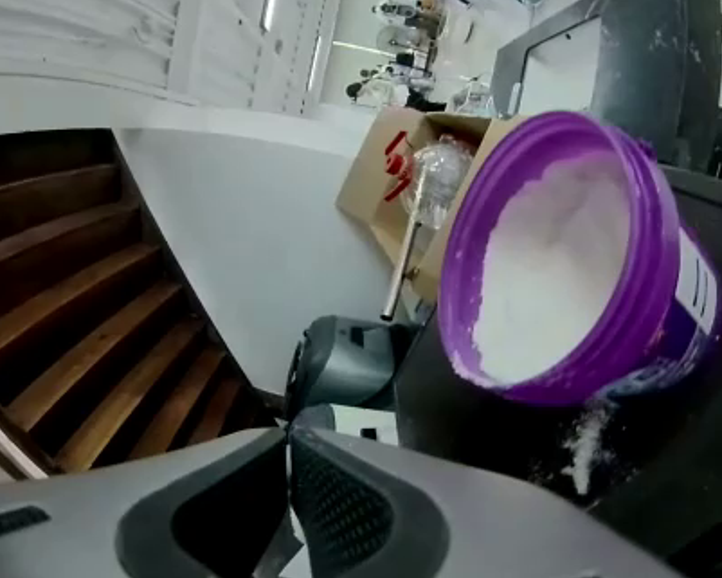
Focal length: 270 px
Please estimate how far the spot at pixel column 438, row 243 lies from the spot at pixel column 321, row 134. I need it in m.
1.28

For this image, determine the depth of the spot at pixel column 90, row 413. I need it in m.
0.72

Which is more close to camera, the spot at pixel column 438, row 243 or the spot at pixel column 191, row 243?
spot at pixel column 438, row 243

depth of the spot at pixel column 213, row 433
I need it in m.
1.32

For this image, is the spot at pixel column 180, row 427 less than 0.73 meters away from the camera? Answer yes or no.
no

When you look at this picture and think about how far things are from the camera, which would you say is nearer, the spot at pixel column 321, row 134 or the spot at pixel column 323, row 42?
spot at pixel column 321, row 134

